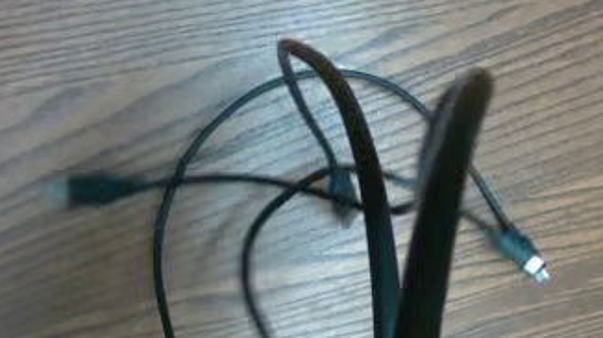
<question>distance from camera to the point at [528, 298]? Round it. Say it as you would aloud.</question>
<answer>thirty-seven centimetres</answer>
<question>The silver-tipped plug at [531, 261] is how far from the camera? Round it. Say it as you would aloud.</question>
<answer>thirty-seven centimetres</answer>
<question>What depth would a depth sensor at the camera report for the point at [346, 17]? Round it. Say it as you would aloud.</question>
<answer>thirty-six centimetres</answer>
